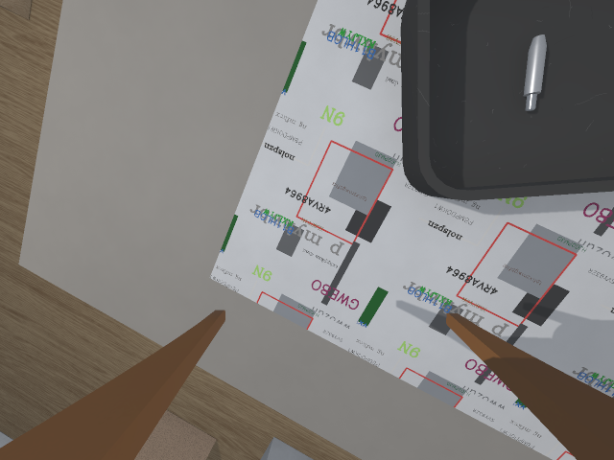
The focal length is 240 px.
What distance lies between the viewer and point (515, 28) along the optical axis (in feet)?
0.56

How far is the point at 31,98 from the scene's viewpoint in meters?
1.02

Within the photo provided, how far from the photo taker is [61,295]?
1197 mm

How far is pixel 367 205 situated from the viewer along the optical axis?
0.704 feet

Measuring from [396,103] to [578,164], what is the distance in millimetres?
141

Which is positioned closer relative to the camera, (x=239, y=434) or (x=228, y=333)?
(x=228, y=333)

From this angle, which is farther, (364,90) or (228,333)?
(228,333)

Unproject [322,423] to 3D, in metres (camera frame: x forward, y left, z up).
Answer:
(0.267, -0.017, -0.213)

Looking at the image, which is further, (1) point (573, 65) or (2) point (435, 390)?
(2) point (435, 390)

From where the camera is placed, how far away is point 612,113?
0.564 ft

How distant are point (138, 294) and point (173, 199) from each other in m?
0.12

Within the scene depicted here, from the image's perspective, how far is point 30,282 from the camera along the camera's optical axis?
1.22m

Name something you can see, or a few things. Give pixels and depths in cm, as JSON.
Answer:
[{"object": "plug", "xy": [534, 71], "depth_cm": 16.8}, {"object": "tray", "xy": [494, 101], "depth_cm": 18.2}]

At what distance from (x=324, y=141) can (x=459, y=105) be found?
0.11 metres

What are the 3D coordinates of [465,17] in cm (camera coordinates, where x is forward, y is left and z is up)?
(17.6, -11.5, 15.4)

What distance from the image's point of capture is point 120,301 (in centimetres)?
28.4

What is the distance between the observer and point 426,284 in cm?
21.8

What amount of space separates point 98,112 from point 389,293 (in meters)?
0.34
